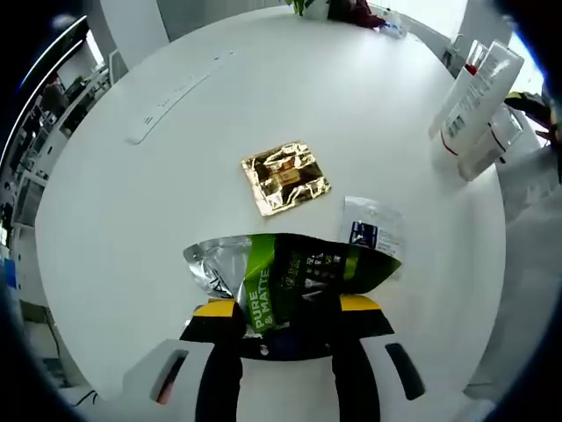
Am I right that the gold foil packet at (285, 178) is wider than 4 inches?
No
Range to the gold foil packet at (285, 178), in inches?
6.3
